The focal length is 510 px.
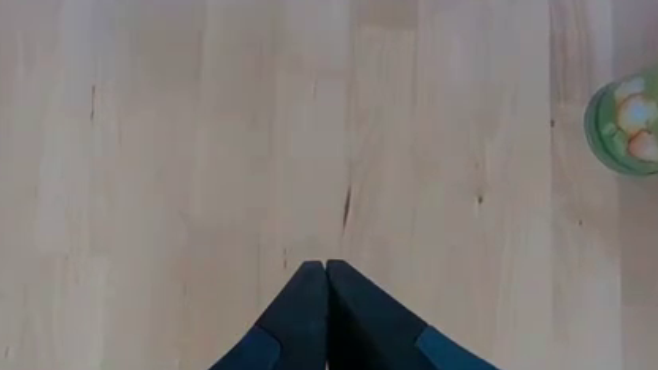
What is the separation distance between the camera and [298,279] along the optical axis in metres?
0.10

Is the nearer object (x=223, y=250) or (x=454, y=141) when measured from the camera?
(x=223, y=250)

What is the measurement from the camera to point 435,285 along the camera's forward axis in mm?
335

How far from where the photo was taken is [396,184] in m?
0.34

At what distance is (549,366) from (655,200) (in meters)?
0.14

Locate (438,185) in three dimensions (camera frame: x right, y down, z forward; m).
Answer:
(0.070, 0.001, 0.344)

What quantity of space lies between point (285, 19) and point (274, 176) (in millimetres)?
105

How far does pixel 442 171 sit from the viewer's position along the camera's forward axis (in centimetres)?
34.6

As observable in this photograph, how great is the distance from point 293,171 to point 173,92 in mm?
92

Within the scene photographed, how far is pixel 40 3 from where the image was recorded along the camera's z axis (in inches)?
12.26

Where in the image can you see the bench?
[236, 94]

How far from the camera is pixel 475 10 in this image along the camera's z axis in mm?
366

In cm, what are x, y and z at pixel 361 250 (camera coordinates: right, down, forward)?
(2.0, 4.2, 32.9)

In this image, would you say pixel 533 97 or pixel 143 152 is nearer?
pixel 143 152

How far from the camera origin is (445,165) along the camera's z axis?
34.7 cm

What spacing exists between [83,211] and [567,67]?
33.7cm

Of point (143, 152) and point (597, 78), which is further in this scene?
point (597, 78)

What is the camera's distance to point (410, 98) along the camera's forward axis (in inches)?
13.73
